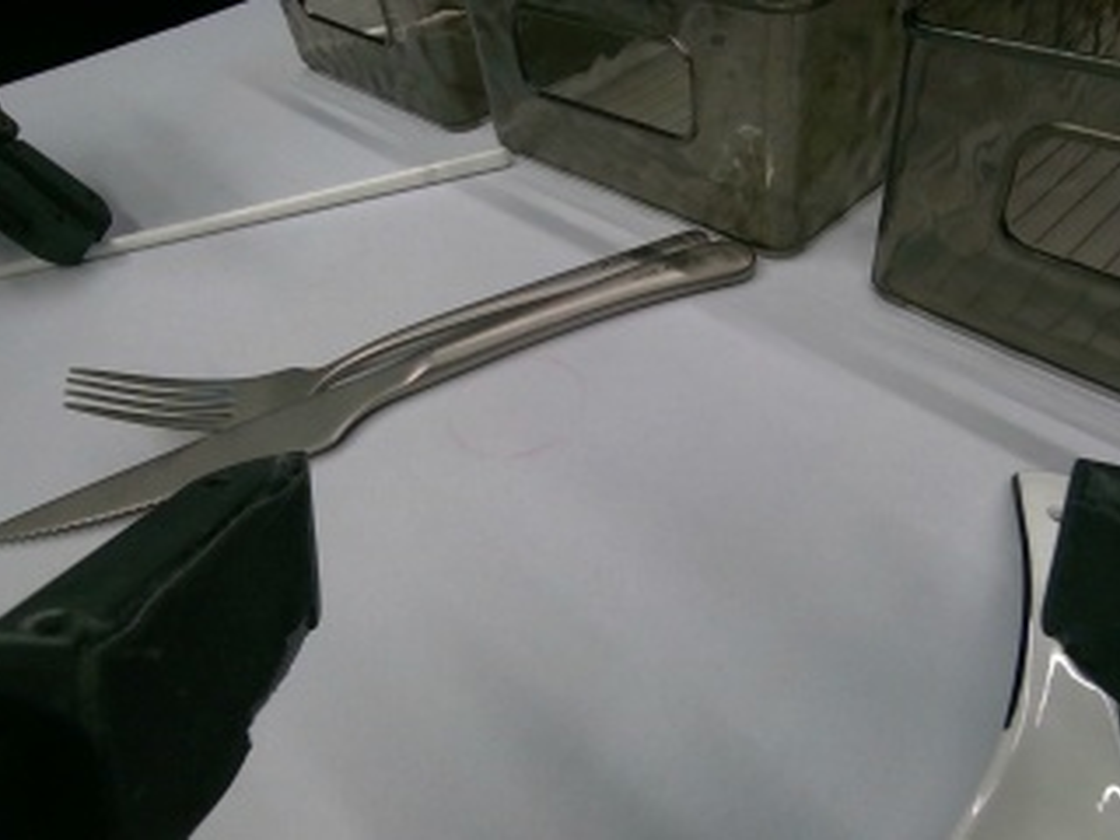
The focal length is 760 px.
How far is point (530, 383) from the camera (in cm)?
21.8
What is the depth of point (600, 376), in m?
0.215
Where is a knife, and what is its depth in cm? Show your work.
Location: (306, 428)
Opposite edges: (29, 538), (742, 249)
Apparent span = √((742 − 29)² + (538 − 249)²) = 769 px
Physical span ≈ 22.0 cm
Distance = focal length × physical span ÷ apparent span = 760 × 22.0 ÷ 769 = 21.7 cm
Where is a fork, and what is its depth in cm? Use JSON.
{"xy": [152, 400], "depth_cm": 23.1}
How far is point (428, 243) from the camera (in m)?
0.277
